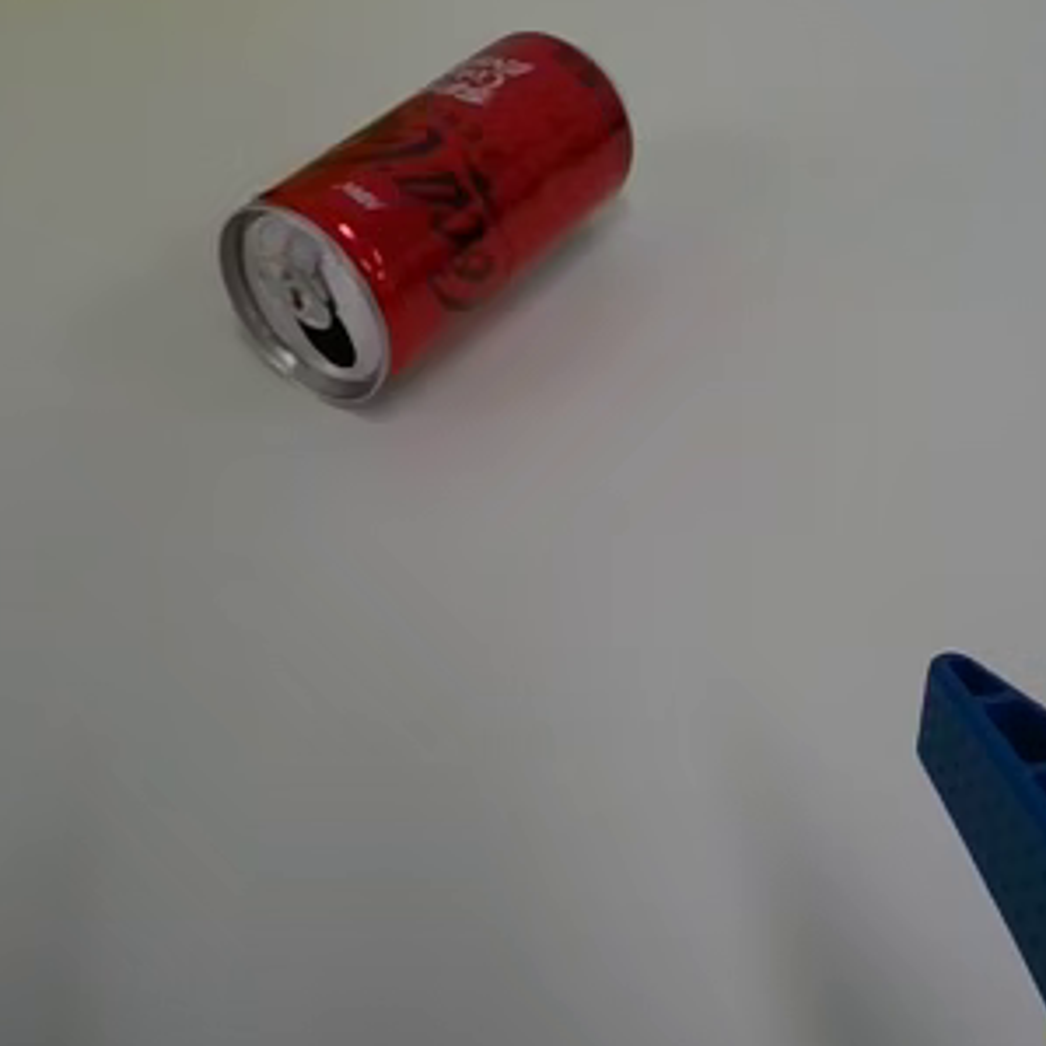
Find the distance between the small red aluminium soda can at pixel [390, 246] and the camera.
The small red aluminium soda can at pixel [390, 246] sits about 30.2 cm away.
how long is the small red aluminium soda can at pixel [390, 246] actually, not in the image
It's 11.0 cm long.
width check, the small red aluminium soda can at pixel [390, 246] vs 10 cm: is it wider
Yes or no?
No
